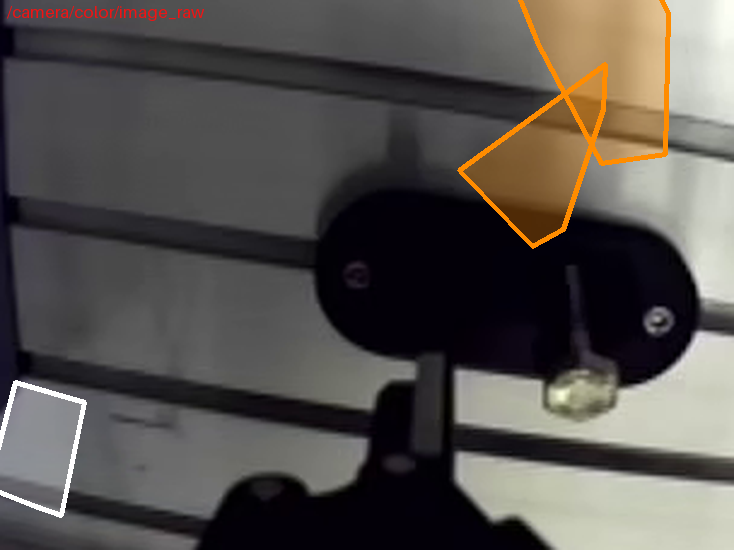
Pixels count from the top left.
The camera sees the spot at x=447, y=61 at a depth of 0.231 m.
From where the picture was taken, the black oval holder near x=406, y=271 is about 0.241 m away.
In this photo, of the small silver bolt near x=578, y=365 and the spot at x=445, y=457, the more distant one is the small silver bolt near x=578, y=365.
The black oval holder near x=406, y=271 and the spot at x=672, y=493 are 0.112 m apart.
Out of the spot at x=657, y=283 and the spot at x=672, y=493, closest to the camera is the spot at x=657, y=283.
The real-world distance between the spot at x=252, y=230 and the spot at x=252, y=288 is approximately 0.016 m.
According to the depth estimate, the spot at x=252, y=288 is 0.260 m from the camera.
